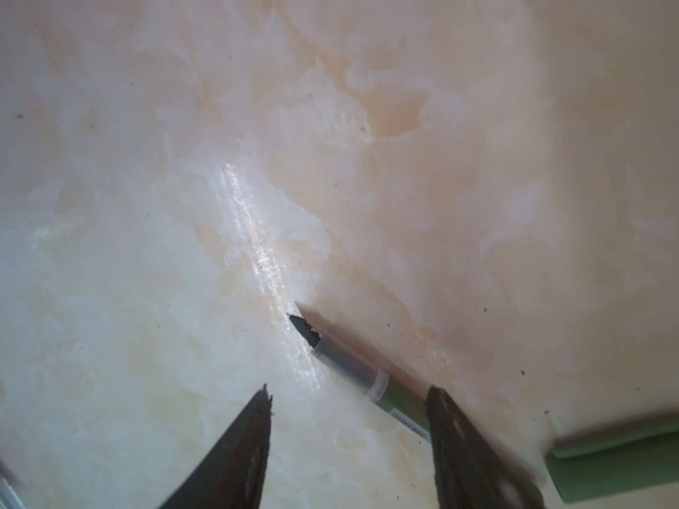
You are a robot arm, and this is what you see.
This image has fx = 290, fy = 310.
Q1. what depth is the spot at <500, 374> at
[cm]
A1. 11.2

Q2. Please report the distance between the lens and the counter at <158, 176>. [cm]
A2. 11.3

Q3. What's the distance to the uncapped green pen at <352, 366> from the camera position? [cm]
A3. 11.3

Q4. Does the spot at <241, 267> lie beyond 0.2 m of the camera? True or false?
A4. False

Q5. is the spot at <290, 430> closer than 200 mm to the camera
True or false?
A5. True

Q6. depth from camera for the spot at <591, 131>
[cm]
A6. 8.5

